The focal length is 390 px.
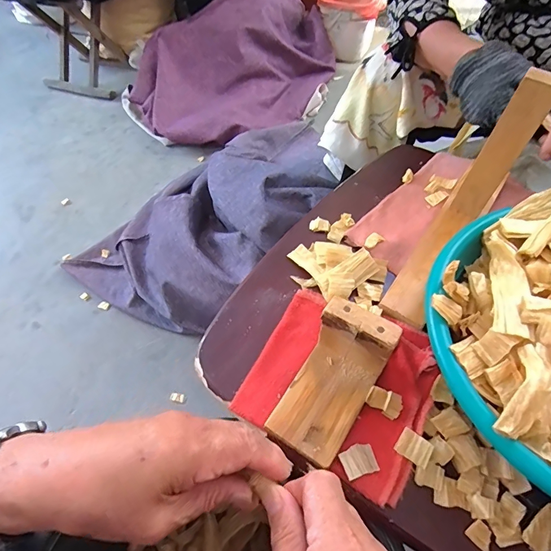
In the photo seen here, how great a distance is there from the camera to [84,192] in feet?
3.634

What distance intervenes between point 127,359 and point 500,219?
0.773 m

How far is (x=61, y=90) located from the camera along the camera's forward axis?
1448 millimetres

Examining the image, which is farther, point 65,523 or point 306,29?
point 306,29

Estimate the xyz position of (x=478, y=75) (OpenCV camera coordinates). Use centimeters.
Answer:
(25.7, -25.3, 49.1)

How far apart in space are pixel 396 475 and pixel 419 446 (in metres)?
0.029

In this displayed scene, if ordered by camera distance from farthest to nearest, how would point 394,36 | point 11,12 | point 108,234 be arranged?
1. point 11,12
2. point 108,234
3. point 394,36

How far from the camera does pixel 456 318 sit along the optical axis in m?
0.297

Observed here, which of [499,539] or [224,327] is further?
[224,327]

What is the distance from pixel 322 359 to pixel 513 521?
0.594 feet

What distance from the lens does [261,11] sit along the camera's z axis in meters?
1.354

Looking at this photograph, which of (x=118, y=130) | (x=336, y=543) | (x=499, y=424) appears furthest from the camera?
(x=118, y=130)

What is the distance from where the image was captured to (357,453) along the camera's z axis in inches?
12.52

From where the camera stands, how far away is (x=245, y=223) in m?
0.703

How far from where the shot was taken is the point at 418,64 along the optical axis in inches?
23.57

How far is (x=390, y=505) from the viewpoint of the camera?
0.982ft

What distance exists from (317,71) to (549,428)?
1.467m

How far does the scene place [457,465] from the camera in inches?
12.22

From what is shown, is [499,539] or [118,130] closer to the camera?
[499,539]

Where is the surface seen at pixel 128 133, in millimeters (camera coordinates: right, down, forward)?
(-488, -471, 1290)

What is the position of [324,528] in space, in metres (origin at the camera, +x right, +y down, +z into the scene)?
(0.027, 0.139, 0.213)

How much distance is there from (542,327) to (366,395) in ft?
0.461
